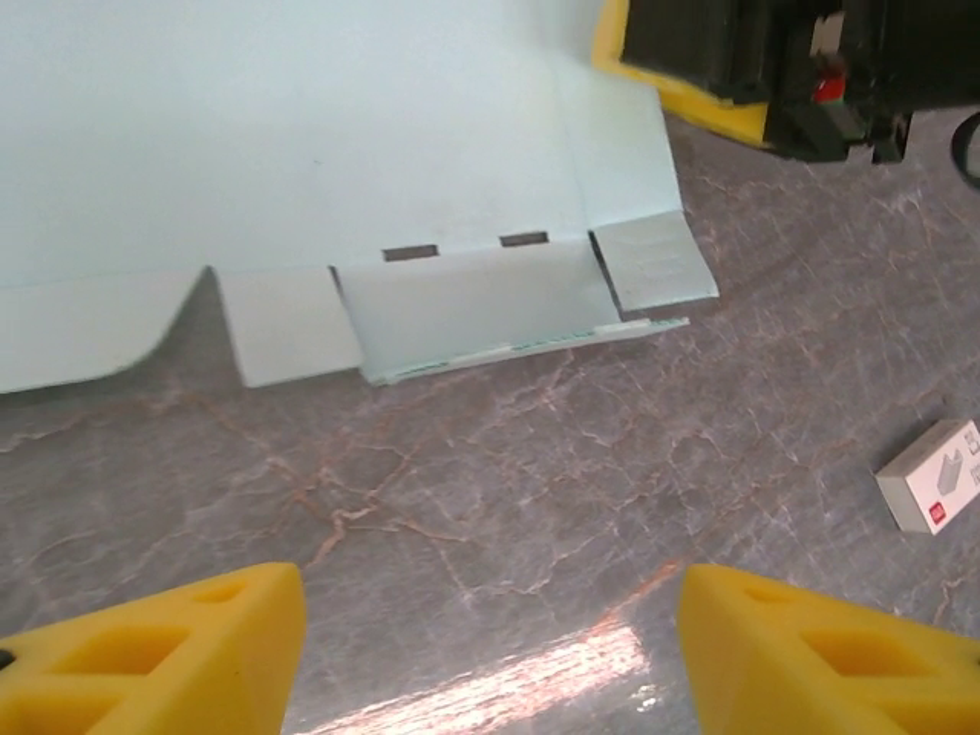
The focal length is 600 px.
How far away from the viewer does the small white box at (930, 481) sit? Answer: 27.1 cm
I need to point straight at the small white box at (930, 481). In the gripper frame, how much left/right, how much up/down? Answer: Right by 20.0 cm, down by 9.2 cm
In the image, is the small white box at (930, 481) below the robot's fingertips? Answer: No
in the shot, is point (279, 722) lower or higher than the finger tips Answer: Lower
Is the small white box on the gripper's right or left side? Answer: Right
